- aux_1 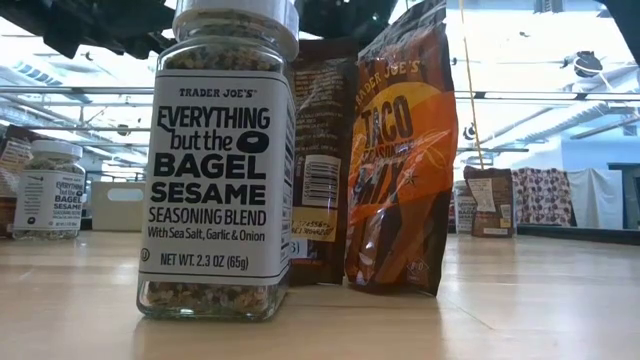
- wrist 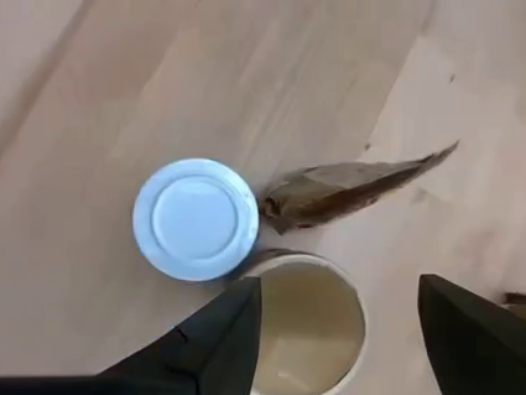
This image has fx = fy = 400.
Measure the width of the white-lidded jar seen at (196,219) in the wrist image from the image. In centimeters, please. It's about 4.3 cm across.
